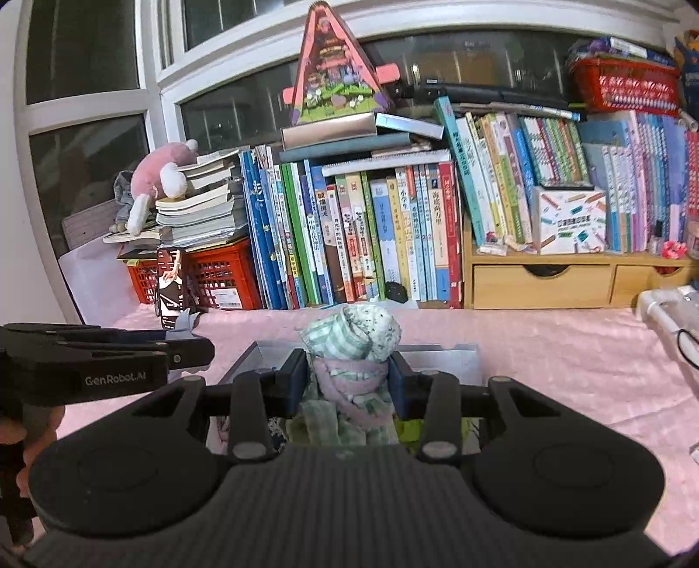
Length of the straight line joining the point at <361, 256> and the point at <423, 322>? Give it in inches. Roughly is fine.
They're about 6 inches apart.

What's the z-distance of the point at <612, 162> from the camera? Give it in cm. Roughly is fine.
The camera is 34 centimeters from the point at <612, 162>.

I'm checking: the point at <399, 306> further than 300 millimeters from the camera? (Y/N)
Y

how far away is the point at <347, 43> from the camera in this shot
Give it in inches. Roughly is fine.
I'd estimate 18 inches.

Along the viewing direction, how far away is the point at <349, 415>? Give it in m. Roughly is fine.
Maybe 0.12 meters.

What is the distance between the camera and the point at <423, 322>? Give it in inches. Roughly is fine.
It's 19 inches away.

